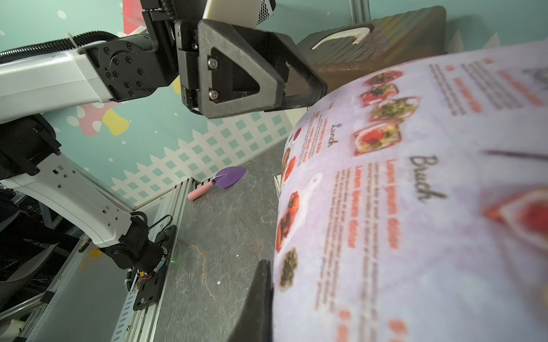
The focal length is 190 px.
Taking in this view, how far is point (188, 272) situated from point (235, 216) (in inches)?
6.44

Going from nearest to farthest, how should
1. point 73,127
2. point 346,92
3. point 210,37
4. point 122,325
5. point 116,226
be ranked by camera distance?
1. point 346,92
2. point 210,37
3. point 116,226
4. point 122,325
5. point 73,127

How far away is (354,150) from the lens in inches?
3.27

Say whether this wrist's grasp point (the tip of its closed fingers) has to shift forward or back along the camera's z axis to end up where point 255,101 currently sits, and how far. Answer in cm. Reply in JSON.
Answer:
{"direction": "forward", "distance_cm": 4.4}

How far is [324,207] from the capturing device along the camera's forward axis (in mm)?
75

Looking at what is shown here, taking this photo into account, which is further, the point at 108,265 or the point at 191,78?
the point at 108,265

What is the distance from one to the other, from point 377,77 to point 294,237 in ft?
0.336

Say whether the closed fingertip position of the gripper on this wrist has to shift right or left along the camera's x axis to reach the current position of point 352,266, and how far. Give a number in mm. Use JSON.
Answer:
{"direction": "right", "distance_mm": 24}

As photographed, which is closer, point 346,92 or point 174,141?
point 346,92

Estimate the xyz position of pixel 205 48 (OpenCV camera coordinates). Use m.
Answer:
(-0.050, -0.086, 0.149)

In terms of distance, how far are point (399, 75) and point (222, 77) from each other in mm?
124

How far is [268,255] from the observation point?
0.398 metres

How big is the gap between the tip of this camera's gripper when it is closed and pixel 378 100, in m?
0.100

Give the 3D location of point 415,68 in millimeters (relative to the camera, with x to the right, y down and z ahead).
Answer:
(77, -49, 101)

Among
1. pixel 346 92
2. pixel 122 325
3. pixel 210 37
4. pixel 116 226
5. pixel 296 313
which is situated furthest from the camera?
pixel 122 325

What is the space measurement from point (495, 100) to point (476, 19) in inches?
15.63

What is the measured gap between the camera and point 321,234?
0.069m

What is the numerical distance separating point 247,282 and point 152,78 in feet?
1.180

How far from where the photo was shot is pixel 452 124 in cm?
6.5

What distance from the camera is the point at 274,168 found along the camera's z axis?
0.582m

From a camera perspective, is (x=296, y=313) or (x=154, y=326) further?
(x=154, y=326)

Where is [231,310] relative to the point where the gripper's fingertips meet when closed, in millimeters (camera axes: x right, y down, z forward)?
(-72, 200, 263)

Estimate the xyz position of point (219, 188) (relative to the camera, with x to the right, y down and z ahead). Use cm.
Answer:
(-17.0, 6.8, 64.4)

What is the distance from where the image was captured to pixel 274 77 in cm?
12.6

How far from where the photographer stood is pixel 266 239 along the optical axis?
0.428 metres

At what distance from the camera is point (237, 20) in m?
0.164

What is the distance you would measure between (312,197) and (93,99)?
296 mm
